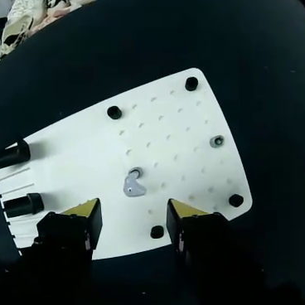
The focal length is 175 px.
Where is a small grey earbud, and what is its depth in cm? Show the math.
Location: (133, 186)
Endpoints: (129, 172), (136, 196)
Apparent span = sqrt((136 - 129)^2 + (196 - 172)^2) = 25 px
Physical span ≈ 2.0 cm
Distance = focal length * physical span / apparent span = 175 * 2.0 / 25 = 14.0 cm
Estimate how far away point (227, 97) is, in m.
0.165
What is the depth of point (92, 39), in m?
0.203
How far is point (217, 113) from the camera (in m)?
0.158
